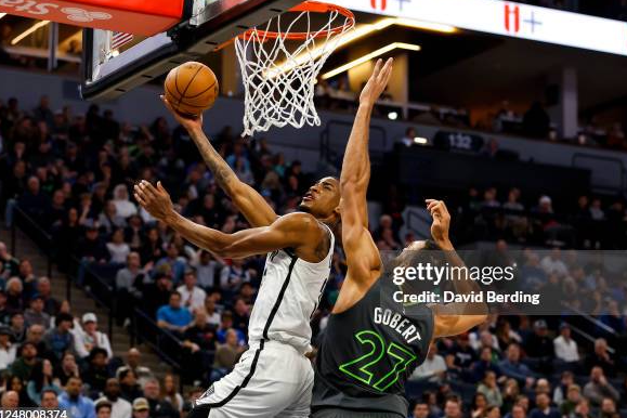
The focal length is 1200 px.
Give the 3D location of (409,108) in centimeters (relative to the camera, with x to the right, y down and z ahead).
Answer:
(191, -199, 2374)

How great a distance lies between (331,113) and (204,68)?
49.5 feet

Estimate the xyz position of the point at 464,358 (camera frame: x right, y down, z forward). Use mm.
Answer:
(1950, 1943, 15489)

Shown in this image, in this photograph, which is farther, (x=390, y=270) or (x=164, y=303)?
(x=164, y=303)

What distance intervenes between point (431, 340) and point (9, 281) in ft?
25.2

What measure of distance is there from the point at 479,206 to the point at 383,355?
14.6 meters

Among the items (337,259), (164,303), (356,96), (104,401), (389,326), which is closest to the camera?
(389,326)

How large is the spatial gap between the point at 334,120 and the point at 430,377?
774 cm

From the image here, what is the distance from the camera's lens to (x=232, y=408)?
5.75 m

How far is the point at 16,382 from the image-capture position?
35.3ft

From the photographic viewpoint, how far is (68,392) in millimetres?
11107

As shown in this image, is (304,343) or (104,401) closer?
(304,343)

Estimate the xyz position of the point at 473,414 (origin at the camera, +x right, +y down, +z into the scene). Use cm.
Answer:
(179, 229, 1332)

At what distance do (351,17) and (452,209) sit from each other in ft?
40.5

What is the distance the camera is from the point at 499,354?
15853 mm

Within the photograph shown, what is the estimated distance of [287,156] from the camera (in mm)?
20784

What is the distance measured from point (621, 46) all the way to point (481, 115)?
14.0m

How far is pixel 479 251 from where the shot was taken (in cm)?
1669

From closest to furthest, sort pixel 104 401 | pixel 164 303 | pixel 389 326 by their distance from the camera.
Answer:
pixel 389 326
pixel 104 401
pixel 164 303

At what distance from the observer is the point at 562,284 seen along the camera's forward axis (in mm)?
16371

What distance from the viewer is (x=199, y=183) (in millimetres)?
17338

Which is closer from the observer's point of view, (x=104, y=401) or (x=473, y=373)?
(x=104, y=401)

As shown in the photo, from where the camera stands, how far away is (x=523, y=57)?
957 inches
